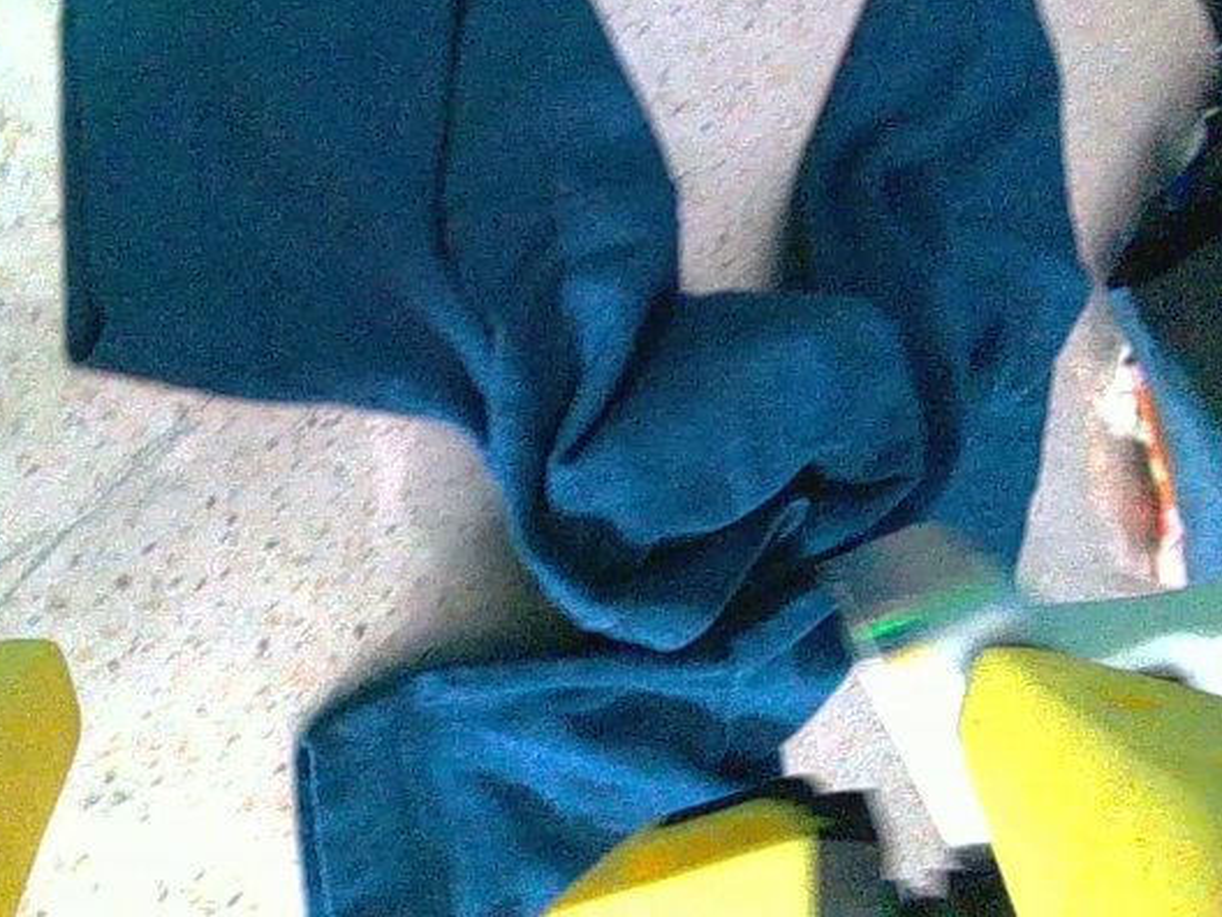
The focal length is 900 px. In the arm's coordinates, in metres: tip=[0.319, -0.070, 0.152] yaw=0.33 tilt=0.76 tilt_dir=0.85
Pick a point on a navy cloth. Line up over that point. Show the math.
Navy cloth: pixel (366, 174)
Spot straight below the gripper: (119, 453)
Offset right in the picture ≈ 0.061 m
Offset up in the picture ≈ 0.064 m
Picture right, in the arm's axes = (cos(yaw), sin(yaw)) = (cos(0.33), sin(0.33)) = (0.946, 0.324)
Picture up, in the arm's axes = (-sin(yaw), cos(yaw)) = (-0.324, 0.946)
Move = offset right · picture right + offset up · picture up = 0.061 · (0.946, 0.324) + 0.064 · (-0.324, 0.946) = (0.037, 0.080) m
New position = tip + move = (0.319, -0.070) + (0.037, 0.080) = (0.356, 0.010) m
Distance to move = √(0.037² + 0.080²) = 0.088 m
Lined up before the move (within 0.02 m)? 0.088 ≥ 0.02, so no
